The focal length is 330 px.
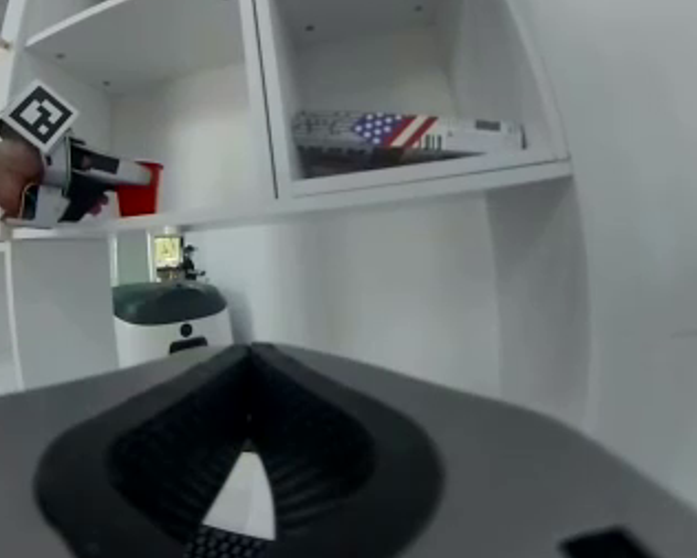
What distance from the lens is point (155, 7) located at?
0.971 feet

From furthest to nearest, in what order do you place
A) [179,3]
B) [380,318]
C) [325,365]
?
[380,318] > [179,3] > [325,365]

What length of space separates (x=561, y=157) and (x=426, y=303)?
469mm

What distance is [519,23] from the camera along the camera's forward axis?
270mm

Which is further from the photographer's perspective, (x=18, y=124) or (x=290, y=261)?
(x=290, y=261)

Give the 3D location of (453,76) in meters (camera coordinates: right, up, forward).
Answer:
(0.184, 0.306, 0.473)

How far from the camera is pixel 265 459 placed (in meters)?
0.11

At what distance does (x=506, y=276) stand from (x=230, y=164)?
48.0 cm

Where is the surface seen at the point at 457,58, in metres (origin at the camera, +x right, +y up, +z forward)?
(0.183, 0.313, 0.435)

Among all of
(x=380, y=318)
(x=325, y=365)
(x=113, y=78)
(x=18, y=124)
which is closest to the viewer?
(x=325, y=365)

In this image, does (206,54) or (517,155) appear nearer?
(517,155)

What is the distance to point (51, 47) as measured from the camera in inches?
11.62

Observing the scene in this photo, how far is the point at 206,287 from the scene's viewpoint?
136.5 cm

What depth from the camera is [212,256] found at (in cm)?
142.9

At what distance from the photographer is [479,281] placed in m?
0.64

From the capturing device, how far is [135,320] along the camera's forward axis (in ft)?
3.66

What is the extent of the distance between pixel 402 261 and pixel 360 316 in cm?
19.6

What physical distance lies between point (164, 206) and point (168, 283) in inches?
33.45

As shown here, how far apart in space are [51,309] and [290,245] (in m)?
0.79

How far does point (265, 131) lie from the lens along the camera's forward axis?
29.5 cm

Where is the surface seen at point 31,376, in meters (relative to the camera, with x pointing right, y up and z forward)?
(-0.447, -0.186, 0.372)

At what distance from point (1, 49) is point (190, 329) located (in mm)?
1121

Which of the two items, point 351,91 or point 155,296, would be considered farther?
point 155,296
